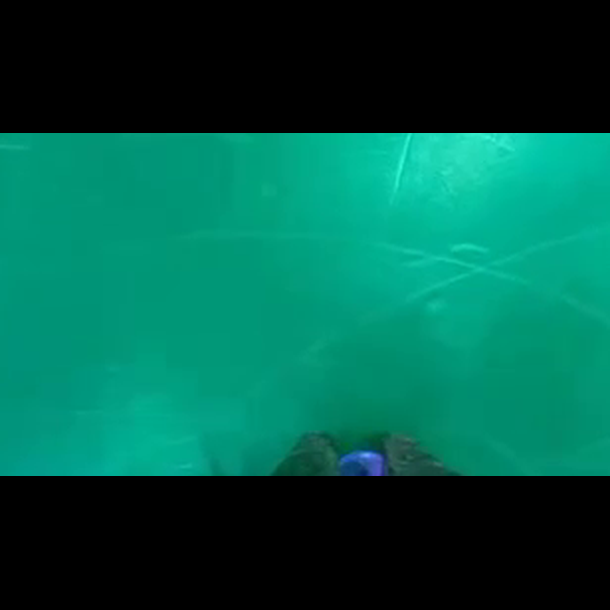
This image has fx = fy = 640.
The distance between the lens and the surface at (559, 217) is 9 cm.
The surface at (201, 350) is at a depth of 9 cm.
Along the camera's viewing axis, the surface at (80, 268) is 9 cm out.
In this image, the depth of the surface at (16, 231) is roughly 9 cm.
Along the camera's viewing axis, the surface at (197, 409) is 9 cm out.
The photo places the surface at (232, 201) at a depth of 9 cm.
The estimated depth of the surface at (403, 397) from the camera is 10 cm.
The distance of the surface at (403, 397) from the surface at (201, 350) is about 3 cm.
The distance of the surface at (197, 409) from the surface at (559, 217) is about 6 cm.
